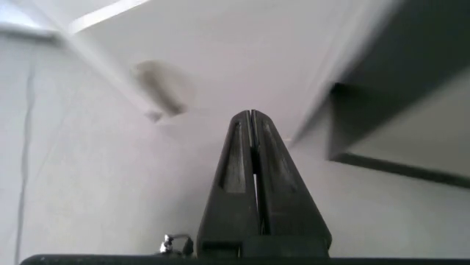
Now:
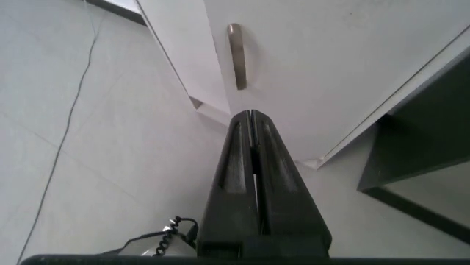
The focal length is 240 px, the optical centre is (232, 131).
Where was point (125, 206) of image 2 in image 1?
[110, 237]
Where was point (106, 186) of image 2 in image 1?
[84, 223]
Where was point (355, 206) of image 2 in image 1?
[329, 175]
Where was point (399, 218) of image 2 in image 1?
[370, 176]
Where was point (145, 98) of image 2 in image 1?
[101, 123]
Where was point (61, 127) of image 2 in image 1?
[17, 175]
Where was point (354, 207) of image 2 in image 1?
[328, 177]
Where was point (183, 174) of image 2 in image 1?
[160, 189]
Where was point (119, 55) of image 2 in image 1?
[62, 85]
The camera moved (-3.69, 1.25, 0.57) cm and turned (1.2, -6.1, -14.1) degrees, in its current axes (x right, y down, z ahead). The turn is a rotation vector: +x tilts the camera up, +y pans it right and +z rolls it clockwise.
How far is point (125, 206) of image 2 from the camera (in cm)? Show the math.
In image 1: (110, 237)
Lens distortion: small
Corrected for the turn = (110, 237) rotated by (-1.2, 6.1, 14.1) degrees = (118, 209)
Shift in x = 118 - 125 = -7 px, too small to triangulate
Estimated depth ~ 99.7 cm
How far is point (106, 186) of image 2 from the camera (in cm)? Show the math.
In image 1: (84, 223)
Lens distortion: small
Corrected for the turn = (84, 223) rotated by (-1.2, 6.1, 14.1) degrees = (99, 189)
Shift in x = 99 - 106 = -7 px, too small to triangulate
Estimated depth ~ 103.5 cm
